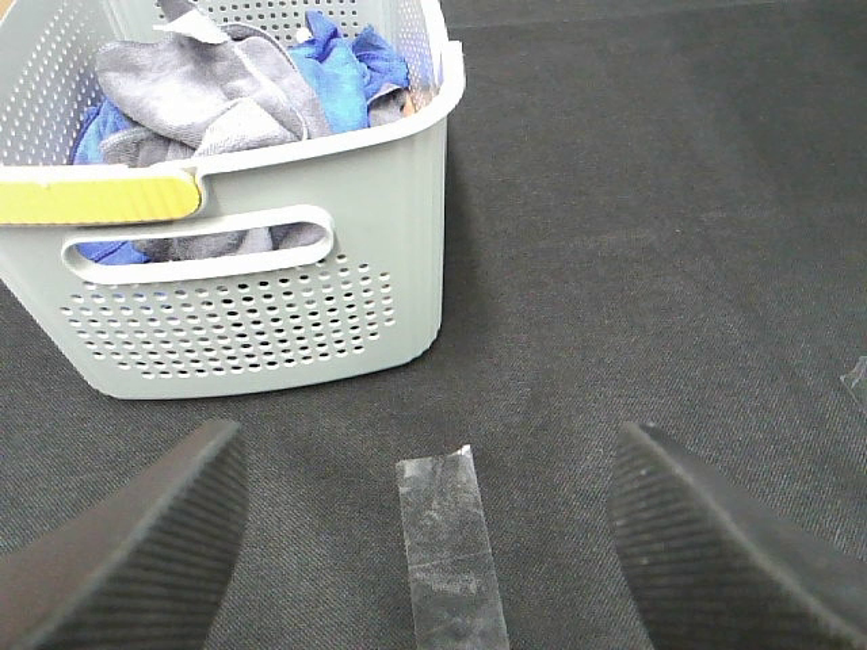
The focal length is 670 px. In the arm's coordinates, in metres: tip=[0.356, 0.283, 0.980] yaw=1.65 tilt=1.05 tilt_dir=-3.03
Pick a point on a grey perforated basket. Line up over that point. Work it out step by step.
Grey perforated basket: at (272, 312)
Spot straight below the gripper: below the picture
Gap right in the picture ≈ -0.089 m
Gap up in the picture ≈ 0.169 m
Picture right, in the arm's axes = (cos(yaw), sin(yaw)) = (cos(1.65), sin(1.65)) = (-0.079, 0.997)
Picture up, in the arm's axes = (-sin(yaw), cos(yaw)) = (-0.997, -0.079)
Move = gap right × picture right + gap up × picture up = -0.089 × (-0.079, 0.997) + 0.169 × (-0.997, -0.079) = (-0.161, -0.102) m
Target = tip + move = (0.356, 0.283) + (-0.161, -0.102) = (0.195, 0.181) m
Length of the move = √((-0.161)² + (-0.102)²) = 0.191 m
Lined up to begin with (within 0.02 m)? 0.191 ≥ 0.02, so no
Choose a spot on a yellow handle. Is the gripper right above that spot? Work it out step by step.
Yellow handle: at (102, 199)
Spot straight below the gripper: below the picture
Gap right in the picture ≈ -0.135 m
Gap up in the picture ≈ 0.153 m
Picture right, in the arm's axes = (cos(yaw), sin(yaw)) = (cos(1.65), sin(1.65)) = (-0.079, 0.997)
Picture up, in the arm's axes = (-sin(yaw), cos(yaw)) = (-0.997, -0.079)
Move = gap right × picture right + gap up × picture up = -0.135 × (-0.079, 0.997) + 0.153 × (-0.997, -0.079) = (-0.142, -0.147) m
Target = tip + move = (0.356, 0.283) + (-0.142, -0.147) = (0.214, 0.136) m
Length of the move = √((-0.142)² + (-0.147)²) = 0.204 m
Lined up (within 0.02 m)? 0.204 ≥ 0.02, so no
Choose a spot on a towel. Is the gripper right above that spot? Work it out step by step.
Towel: at (205, 88)
Spot straight below the gripper: below the picture
Gap right in the picture ≈ -0.153 m
Gap up in the picture ≈ 0.337 m
Picture right, in the arm's axes = (cos(yaw), sin(yaw)) = (cos(1.65), sin(1.65)) = (-0.079, 0.997)
Picture up, in the arm's axes = (-sin(yaw), cos(yaw)) = (-0.997, -0.079)
Move = gap right × picture right + gap up × picture up = -0.153 × (-0.079, 0.997) + 0.337 × (-0.997, -0.079) = (-0.324, -0.179) m
Target = tip + move = (0.356, 0.283) + (-0.324, -0.179) = (0.032, 0.104) m
Length of the move = √((-0.324)² + (-0.179)²) = 0.370 m
Lined up (within 0.02 m)? 0.370 ≥ 0.02, so no
